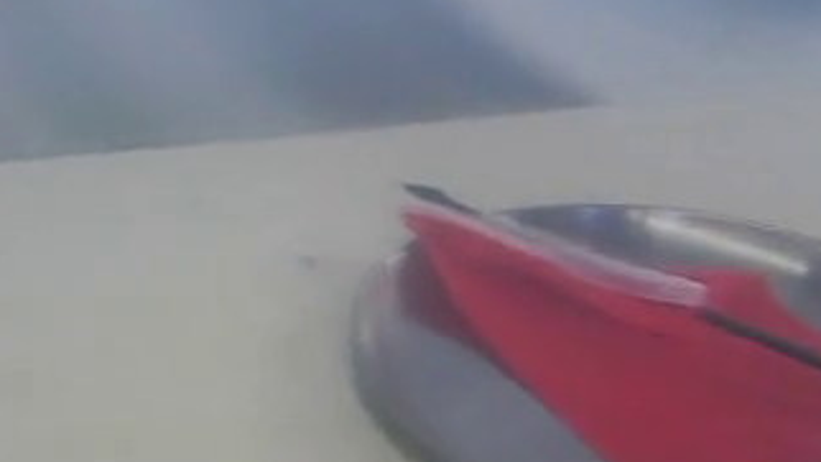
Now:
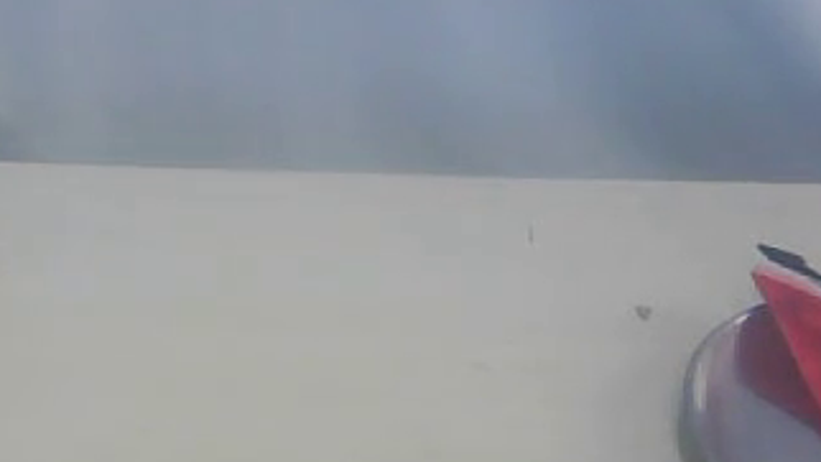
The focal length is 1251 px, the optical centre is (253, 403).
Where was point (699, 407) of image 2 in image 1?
[368, 344]
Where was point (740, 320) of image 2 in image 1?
[395, 258]
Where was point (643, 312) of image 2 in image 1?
[309, 262]
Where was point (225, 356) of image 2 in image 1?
out of view
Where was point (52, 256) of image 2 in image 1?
out of view
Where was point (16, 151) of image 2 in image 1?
out of view
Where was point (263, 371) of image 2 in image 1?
out of view
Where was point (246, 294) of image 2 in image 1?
out of view
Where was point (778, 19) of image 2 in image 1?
out of view
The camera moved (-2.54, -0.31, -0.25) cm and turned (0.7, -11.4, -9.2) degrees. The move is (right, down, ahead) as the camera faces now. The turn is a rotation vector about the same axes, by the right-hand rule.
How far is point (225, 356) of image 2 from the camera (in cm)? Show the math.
Same point in image 1: out of view, so can't triangulate
Depth by eye ≈ 53.0 cm
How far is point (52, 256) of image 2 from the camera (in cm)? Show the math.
Same point in image 1: out of view, so can't triangulate
Depth by eye ≈ 59.9 cm
